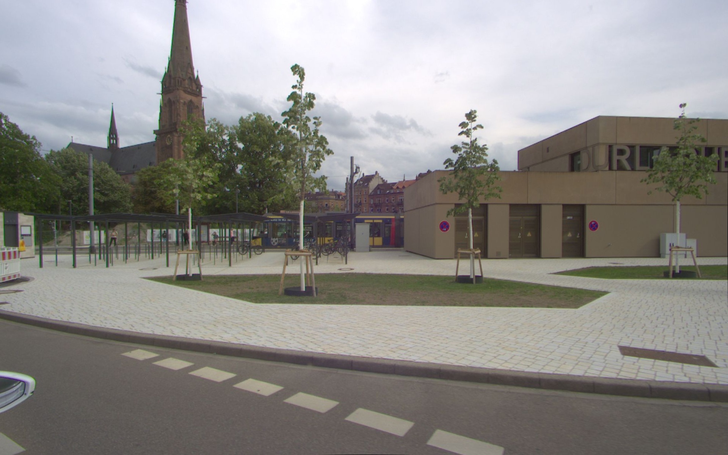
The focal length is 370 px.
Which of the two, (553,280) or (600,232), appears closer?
(553,280)

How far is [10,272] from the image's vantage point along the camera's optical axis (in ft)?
38.6

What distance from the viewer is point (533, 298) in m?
9.23

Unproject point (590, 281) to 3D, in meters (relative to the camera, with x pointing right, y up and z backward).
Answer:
(7.47, -1.49, -12.31)

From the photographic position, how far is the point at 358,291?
11183 millimetres

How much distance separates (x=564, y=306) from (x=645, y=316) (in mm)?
1455

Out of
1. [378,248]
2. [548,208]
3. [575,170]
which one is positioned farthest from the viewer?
[378,248]

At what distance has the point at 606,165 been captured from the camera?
66.8 ft

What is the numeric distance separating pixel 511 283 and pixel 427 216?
9.43 meters

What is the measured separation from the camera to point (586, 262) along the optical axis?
18374 mm

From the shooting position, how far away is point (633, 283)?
11.6 metres

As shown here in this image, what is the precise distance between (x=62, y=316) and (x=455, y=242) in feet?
55.7

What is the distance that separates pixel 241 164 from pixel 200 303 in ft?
203

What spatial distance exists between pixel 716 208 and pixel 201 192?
26.9 meters

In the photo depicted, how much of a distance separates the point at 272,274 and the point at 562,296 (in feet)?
35.9

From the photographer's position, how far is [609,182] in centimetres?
2038

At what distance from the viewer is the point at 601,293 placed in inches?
398

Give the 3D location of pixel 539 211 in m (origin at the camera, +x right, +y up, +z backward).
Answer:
(9.59, 1.21, -20.40)

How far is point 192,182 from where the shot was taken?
13.6 metres

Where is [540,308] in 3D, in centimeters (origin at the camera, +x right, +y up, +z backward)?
(375, -152, -795)

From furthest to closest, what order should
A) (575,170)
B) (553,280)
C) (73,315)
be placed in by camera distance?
(575,170) → (553,280) → (73,315)

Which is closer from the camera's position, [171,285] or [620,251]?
[171,285]

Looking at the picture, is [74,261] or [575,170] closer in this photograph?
[74,261]
